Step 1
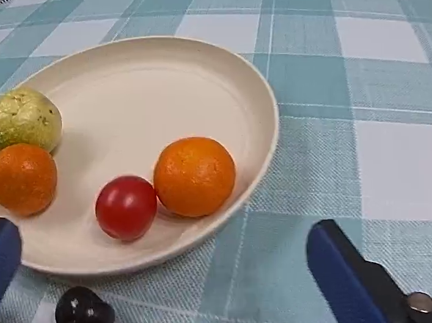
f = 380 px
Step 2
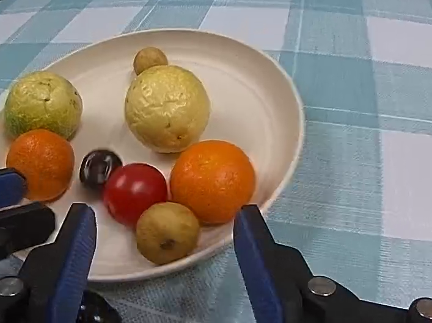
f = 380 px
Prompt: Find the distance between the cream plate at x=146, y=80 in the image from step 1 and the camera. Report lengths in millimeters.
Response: 276mm.

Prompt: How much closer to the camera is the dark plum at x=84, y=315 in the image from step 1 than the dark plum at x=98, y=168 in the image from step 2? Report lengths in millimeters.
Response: 57mm.

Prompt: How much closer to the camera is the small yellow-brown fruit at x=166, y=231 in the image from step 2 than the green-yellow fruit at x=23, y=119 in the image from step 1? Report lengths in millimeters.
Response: 59mm.

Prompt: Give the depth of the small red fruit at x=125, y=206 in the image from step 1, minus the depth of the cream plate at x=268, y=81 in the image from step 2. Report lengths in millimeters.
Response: -57mm.

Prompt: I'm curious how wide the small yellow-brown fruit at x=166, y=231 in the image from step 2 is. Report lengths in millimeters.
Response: 28mm.

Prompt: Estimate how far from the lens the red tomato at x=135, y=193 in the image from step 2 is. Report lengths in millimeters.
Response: 168mm.

